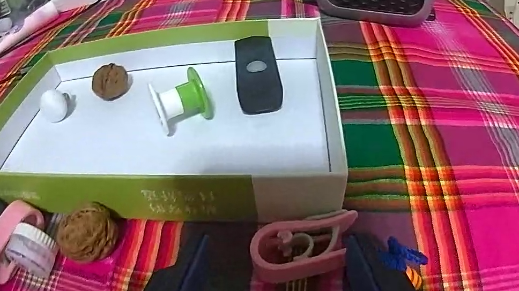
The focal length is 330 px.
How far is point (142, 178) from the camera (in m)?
0.130
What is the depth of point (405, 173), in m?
0.168
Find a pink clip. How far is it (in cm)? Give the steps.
Location: (273, 245)
Edges: (301, 220), (311, 275)
Size in pixels = √((311 − 301)² + (275 − 220)²) = 56 px
Physical size ≈ 2.3 cm
Depth = focal length × physical size / size in pixels = 330 × 2.3 / 56 = 13.6 cm
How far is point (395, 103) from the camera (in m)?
0.206
